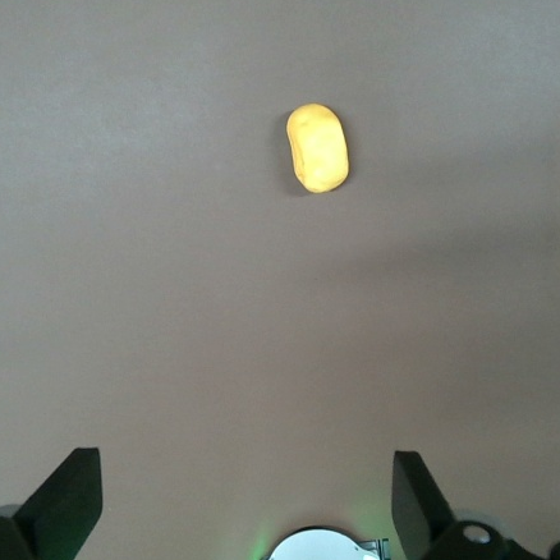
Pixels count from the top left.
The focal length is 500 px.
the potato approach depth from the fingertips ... 13.9in.
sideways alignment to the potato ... 2.0in right.
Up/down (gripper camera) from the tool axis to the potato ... Up.
